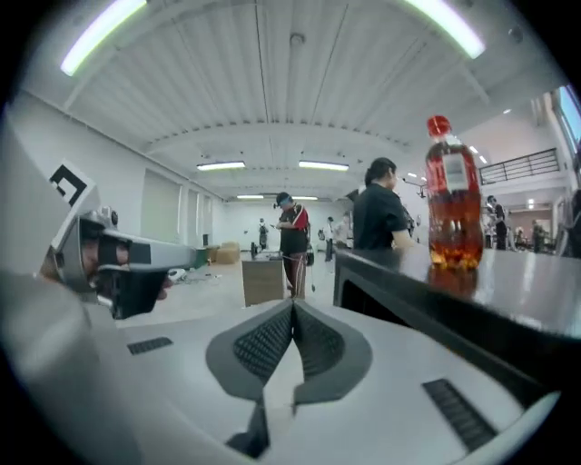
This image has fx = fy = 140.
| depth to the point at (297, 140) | 2429 mm. |
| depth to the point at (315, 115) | 1774 mm. |
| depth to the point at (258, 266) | 1515 mm. |
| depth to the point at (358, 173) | 3726 mm. |
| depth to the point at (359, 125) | 1894 mm. |
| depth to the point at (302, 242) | 1791 mm. |
